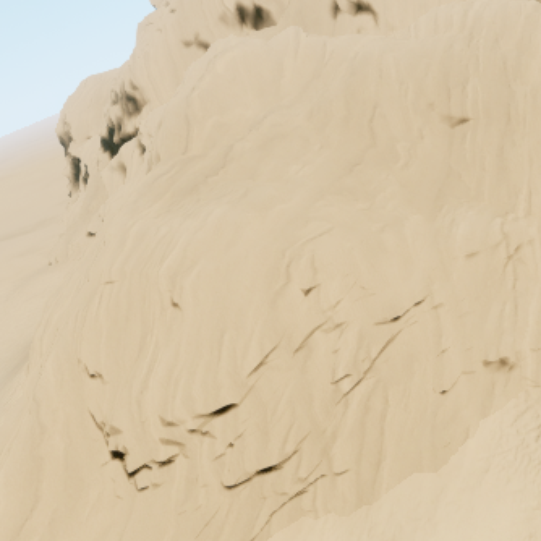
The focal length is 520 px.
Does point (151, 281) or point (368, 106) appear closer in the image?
point (151, 281)

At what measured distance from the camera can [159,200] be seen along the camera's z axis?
21.0m

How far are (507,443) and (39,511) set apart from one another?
16.7 m

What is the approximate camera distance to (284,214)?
18629 mm

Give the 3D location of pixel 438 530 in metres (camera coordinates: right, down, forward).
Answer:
(5.48, 8.34, 17.07)

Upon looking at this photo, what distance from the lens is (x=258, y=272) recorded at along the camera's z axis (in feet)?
55.9

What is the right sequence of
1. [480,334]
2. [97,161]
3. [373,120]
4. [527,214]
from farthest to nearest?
[97,161], [373,120], [527,214], [480,334]

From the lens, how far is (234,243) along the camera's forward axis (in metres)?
17.6

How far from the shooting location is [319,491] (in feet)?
61.0

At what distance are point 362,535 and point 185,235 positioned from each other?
1165cm

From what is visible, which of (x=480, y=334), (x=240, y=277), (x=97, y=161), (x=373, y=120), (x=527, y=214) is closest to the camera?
(x=240, y=277)

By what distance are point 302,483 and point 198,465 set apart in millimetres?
3531

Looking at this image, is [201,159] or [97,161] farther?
[97,161]

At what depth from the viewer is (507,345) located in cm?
2004

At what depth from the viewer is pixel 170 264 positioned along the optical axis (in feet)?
58.3

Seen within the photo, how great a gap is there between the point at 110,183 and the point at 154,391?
26.0 metres

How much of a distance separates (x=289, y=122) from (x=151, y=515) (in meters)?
16.5

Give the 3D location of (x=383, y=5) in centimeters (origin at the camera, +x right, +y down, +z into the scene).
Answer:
(766, -1811, 3329)

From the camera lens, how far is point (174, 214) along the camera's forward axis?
19.6 metres

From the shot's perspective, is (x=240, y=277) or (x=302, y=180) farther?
(x=302, y=180)

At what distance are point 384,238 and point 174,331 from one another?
27.4 feet

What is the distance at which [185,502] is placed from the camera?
1781 centimetres

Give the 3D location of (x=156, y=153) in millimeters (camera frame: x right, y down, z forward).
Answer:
(-5155, -5473, 24047)
